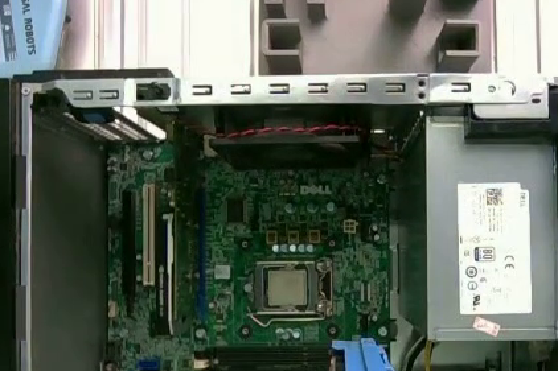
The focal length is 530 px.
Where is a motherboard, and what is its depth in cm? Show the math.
Pixel: (241, 271)
Opposite edges: (108, 278), (389, 282)
Span in the image = √((389 - 108)² + (282 - 278)²) = 281 px
True span ≈ 24.2 cm
Distance = focal length × true span / span in the image = 530 × 24.2 / 281 = 45.6 cm
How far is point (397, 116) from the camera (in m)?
0.329
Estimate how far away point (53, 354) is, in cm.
36.6
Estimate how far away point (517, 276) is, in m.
0.310
